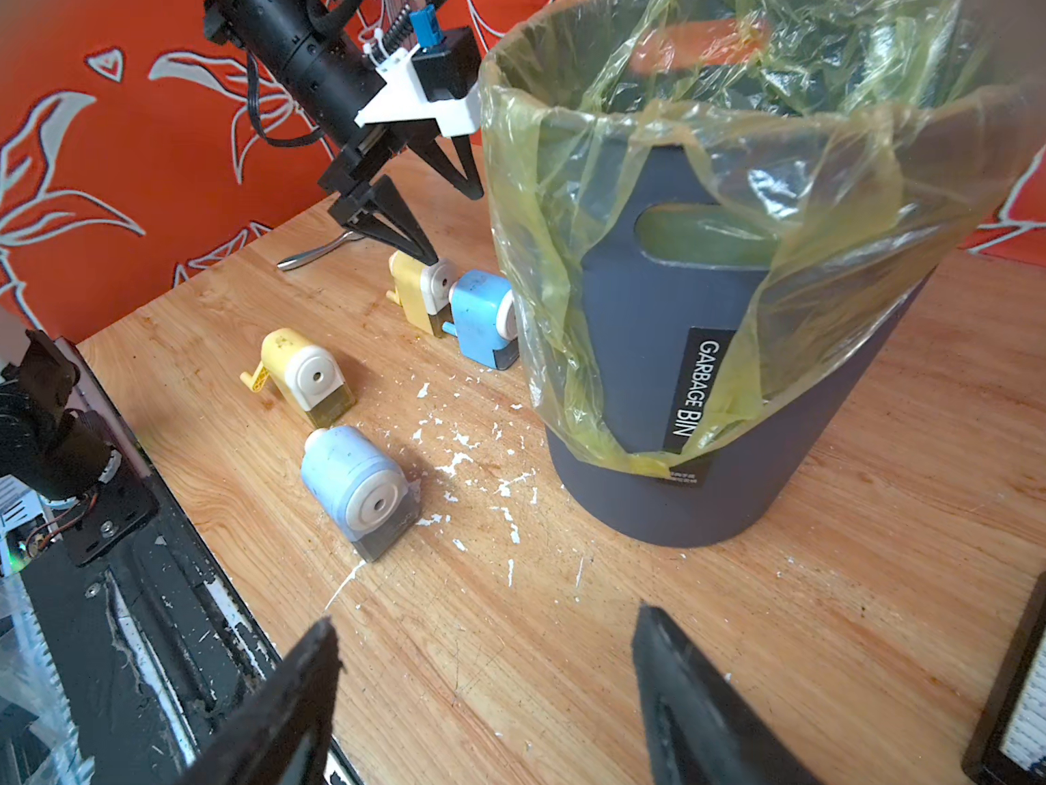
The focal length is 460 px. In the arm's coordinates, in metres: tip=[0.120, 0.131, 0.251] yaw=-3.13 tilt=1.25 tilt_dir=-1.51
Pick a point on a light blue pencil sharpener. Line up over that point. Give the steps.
Light blue pencil sharpener: at (481, 325)
Going straight down, the gripper lands at: (551, 783)
Error right in the picture ≈ -0.037 m
Error up in the picture ≈ 0.322 m
Picture right, in the arm's axes = (cos(yaw), sin(yaw)) = (cos(-3.13), sin(-3.13)) = (-1.000, -0.012)
Picture up, in the arm's axes = (-sin(yaw), cos(yaw)) = (0.012, -1.000)
Move = error right × picture right + error up × picture up = -0.037 × (-1.000, -0.012) + 0.322 × (0.012, -1.000) = (0.041, -0.322) m
Goal = tip + move = (0.120, 0.131) + (0.041, -0.322) = (0.161, -0.191) m
Length of the move = √(0.041² + (-0.322)²) = 0.325 m
Lined up to begin with (within 0.02 m)? 0.325 ≥ 0.02, so no
